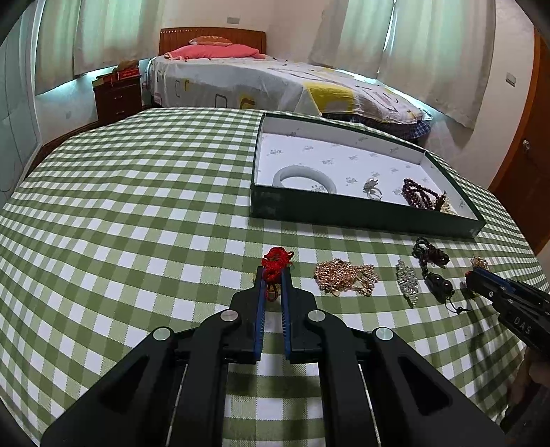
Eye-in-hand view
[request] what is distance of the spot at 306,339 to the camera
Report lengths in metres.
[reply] 0.066 m.
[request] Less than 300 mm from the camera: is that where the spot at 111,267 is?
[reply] Yes.
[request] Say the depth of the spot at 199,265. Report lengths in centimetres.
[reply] 15.1 cm.
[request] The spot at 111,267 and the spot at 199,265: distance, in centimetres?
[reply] 7.5 cm.
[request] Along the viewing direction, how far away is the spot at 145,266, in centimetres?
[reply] 14.1 cm.
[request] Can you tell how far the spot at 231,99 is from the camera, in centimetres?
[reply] 69.1 cm.
